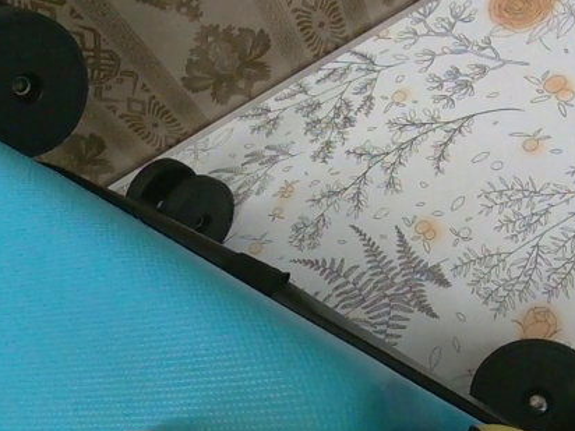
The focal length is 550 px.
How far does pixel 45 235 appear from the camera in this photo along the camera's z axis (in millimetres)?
124

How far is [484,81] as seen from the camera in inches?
13.48

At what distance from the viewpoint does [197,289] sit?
0.11 meters

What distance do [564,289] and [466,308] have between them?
51mm

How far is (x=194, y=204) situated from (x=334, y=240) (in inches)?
3.49

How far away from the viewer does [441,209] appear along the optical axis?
0.32m

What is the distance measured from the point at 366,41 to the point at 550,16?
0.389 ft

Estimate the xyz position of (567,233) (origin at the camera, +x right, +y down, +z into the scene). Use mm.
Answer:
(152, 10, 288)

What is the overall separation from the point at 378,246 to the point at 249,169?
110 mm

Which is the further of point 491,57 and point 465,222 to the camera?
point 491,57

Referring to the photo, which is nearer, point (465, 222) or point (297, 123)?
point (465, 222)

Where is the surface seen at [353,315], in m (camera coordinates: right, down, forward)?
(0.039, 0.058, 0.311)

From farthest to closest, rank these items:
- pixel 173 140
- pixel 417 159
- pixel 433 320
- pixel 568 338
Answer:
pixel 173 140 > pixel 417 159 > pixel 433 320 > pixel 568 338

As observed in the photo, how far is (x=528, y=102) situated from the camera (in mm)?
327

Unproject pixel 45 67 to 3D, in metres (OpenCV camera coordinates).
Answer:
(-0.093, -0.057, 0.216)

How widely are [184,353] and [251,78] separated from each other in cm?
33.3

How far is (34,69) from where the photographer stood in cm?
21.3

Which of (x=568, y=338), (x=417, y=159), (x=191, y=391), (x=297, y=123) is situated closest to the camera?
(x=191, y=391)

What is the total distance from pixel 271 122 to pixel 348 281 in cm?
13.2

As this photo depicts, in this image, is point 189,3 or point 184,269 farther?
point 189,3

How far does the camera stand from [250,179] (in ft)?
1.23

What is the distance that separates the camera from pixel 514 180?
311 millimetres

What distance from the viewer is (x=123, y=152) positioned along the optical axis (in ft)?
1.39
